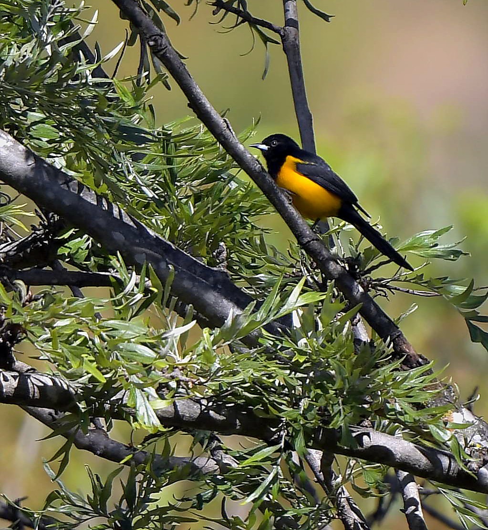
true distance the point at (301, 379) to the bird @ (318, 190): 48.1 centimeters
sensor-to-bird @ (318, 190) distance: 107.1 centimeters
depth to the point at (126, 357): 56.9 centimeters
